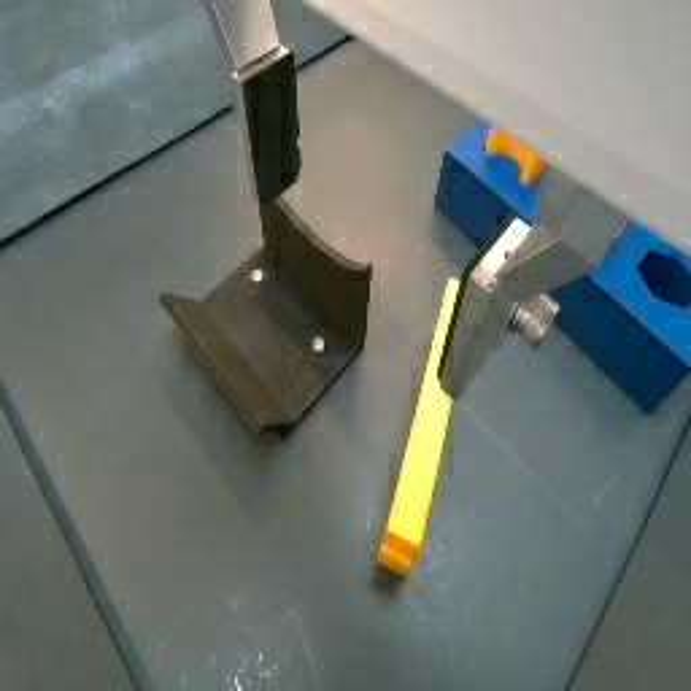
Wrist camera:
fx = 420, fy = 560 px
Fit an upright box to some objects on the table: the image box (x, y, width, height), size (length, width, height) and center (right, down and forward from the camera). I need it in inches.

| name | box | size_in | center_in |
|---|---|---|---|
| yellow stick | [378, 278, 81, 297] | [5.0, 0.9, 2.1] | [2.0, 2.0, 11.0] |
| black metal bracket | [162, 200, 210, 232] | [4.6, 4.1, 2.4] | [-2.4, -0.7, 12.5] |

